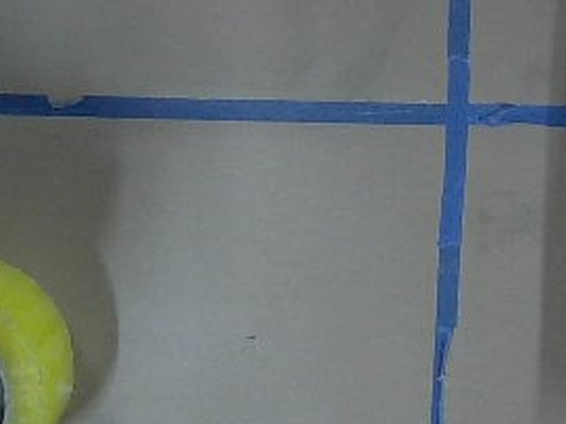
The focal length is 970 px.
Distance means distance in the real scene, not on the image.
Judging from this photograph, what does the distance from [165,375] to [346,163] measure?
13.4 cm

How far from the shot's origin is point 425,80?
1.436 ft

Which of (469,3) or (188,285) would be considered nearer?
(469,3)

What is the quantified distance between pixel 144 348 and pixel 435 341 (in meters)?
0.14

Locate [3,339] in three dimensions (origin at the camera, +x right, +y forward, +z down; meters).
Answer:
(-0.119, 0.417, 0.054)

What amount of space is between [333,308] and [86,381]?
12.5cm

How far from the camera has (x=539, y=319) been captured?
45.3 centimetres

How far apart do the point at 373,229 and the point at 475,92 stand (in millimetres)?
79

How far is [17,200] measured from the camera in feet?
1.51

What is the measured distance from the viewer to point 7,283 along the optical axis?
1.455ft

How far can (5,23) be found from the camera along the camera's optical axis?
446mm

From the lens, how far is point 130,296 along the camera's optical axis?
0.46 meters

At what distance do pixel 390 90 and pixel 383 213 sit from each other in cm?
5.7

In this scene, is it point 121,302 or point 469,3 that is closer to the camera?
point 469,3

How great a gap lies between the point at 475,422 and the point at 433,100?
15.6 cm

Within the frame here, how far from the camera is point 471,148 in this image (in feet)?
1.45

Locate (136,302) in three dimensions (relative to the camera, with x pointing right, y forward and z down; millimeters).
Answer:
(-69, 464, 43)

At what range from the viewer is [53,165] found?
455 millimetres

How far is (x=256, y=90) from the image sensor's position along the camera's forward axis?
0.44m

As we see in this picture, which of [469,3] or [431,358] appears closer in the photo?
[469,3]

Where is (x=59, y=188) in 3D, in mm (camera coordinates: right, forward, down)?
(-104, 457, -11)
